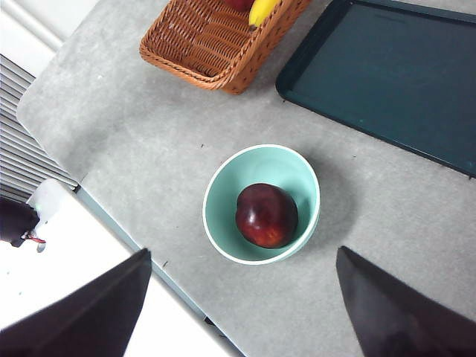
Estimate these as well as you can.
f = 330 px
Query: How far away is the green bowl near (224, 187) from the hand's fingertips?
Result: 239 millimetres
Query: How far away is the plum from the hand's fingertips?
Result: 187 millimetres
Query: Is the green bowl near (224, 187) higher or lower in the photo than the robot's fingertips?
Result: higher
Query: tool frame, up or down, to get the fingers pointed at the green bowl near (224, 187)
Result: down
